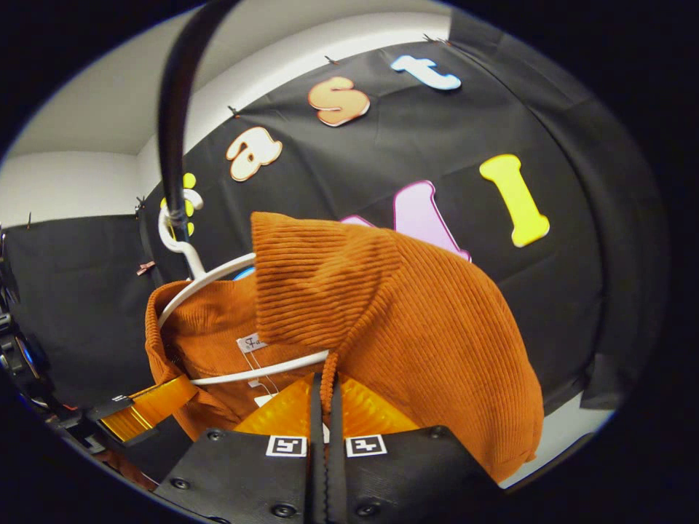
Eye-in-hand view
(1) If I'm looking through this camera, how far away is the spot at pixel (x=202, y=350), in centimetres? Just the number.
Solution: 16.4
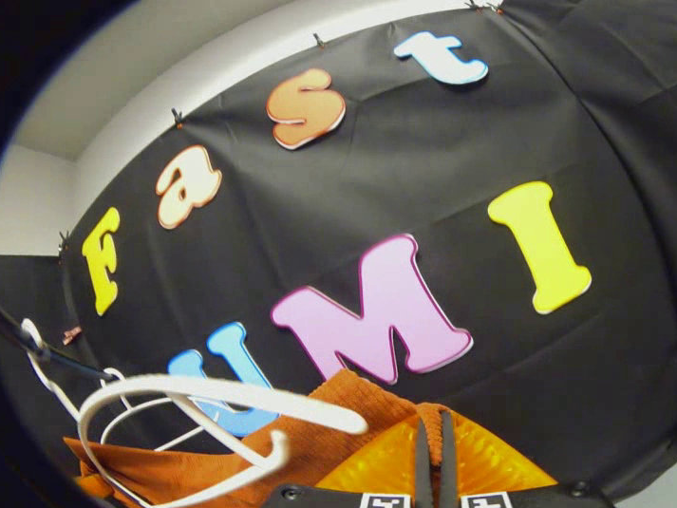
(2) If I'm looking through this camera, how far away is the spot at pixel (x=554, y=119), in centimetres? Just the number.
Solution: 53.5
